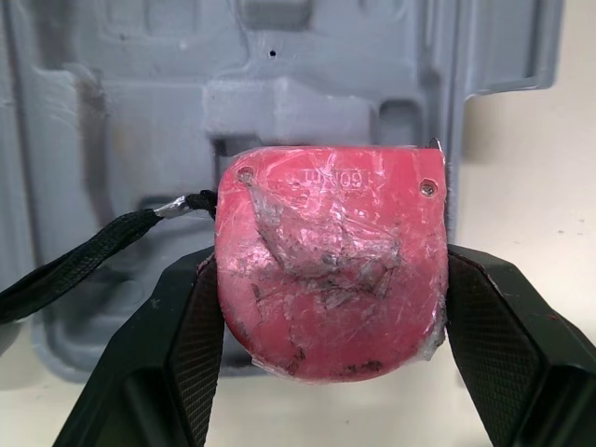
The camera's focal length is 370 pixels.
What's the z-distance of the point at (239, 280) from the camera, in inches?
3.2 in
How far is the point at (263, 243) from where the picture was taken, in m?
0.082 m
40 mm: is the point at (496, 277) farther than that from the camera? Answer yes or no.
Yes
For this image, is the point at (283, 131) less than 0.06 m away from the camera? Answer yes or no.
No
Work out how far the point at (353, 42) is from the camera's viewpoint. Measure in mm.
106 mm
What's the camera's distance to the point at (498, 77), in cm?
9.8 cm
